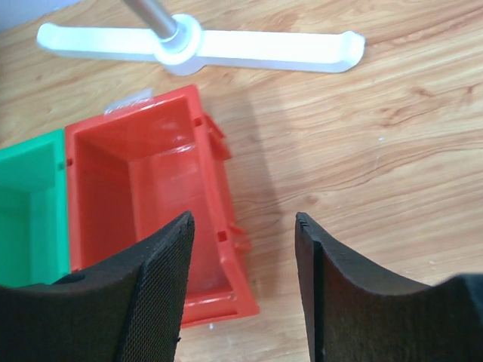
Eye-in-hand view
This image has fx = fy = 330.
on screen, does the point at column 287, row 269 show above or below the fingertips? The point at column 287, row 269 appears below the fingertips in the picture.
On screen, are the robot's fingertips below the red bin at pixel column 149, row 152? Yes.
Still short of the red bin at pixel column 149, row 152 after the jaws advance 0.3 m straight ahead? no
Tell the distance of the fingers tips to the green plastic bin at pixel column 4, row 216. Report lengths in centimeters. 29.6 cm, roughly.
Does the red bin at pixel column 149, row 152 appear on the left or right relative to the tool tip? Hmm, left.
